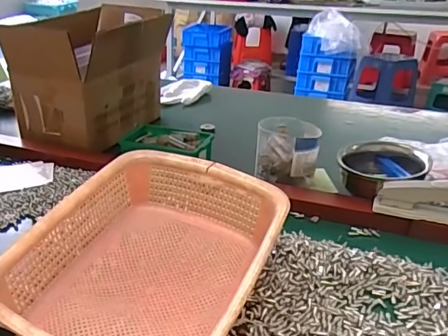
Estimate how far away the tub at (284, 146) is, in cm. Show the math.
Opposite edges: (290, 116), (290, 184)
True size ~ 11.1 cm
Apparent size = 184 - 116 = 68 px
Focal length ~ 460 px
Distance = focal length * true size / apparent size = 460 * 11.1 / 68 = 75.1 cm
